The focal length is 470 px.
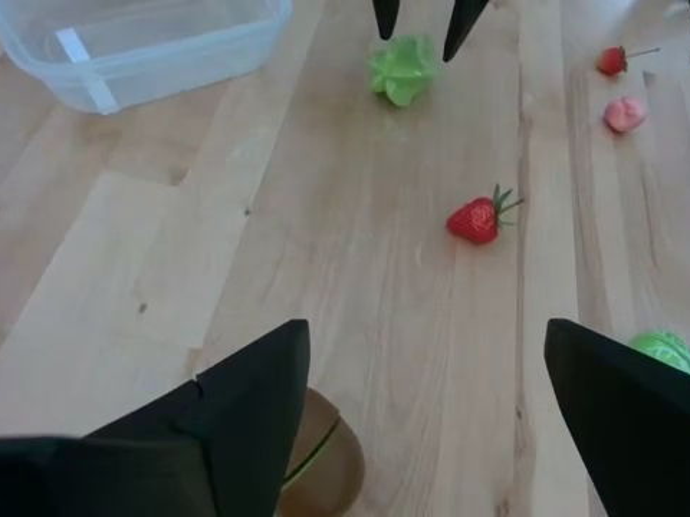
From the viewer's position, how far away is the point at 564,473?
0.259 m

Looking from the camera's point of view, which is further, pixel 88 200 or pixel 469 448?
pixel 88 200

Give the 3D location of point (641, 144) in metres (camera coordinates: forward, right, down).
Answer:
(0.406, 0.275, -0.106)

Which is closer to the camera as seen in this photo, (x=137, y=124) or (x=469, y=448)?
(x=469, y=448)

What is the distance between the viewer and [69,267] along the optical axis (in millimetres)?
275

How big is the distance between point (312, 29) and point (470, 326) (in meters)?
0.283

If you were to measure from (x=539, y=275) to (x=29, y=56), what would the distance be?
34.0 cm

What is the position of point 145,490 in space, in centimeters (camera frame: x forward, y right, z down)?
(4.8, -2.0, 2.3)

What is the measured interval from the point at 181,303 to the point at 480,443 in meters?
0.189

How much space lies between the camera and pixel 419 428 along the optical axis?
260 millimetres

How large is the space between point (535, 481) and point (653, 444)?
8.77 inches

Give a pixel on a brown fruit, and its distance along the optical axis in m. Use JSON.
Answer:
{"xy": [316, 460], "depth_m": 0.205}

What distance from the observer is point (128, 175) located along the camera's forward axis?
30.7cm

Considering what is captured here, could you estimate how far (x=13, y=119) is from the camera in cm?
31.3

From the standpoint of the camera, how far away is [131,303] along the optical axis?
270 mm

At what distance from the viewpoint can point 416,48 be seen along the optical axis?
14.02 inches

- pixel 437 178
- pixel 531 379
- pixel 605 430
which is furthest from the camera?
pixel 437 178

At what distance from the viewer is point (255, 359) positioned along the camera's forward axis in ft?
0.275
